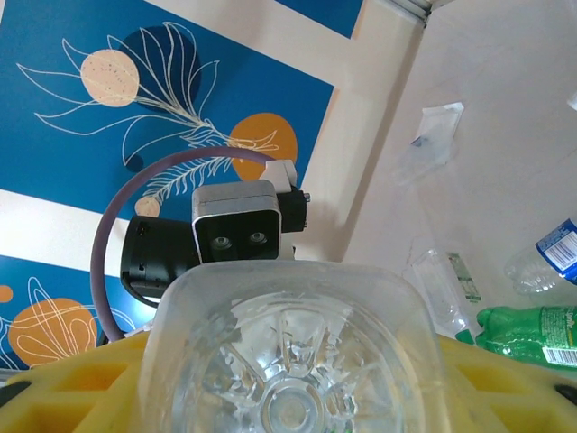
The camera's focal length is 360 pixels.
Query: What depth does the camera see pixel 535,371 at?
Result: 68mm
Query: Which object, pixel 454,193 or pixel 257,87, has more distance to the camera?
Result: pixel 257,87
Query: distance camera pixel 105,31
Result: 642mm
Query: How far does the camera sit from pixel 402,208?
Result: 672mm
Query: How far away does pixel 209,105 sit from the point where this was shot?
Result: 724mm
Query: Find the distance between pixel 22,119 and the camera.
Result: 637mm
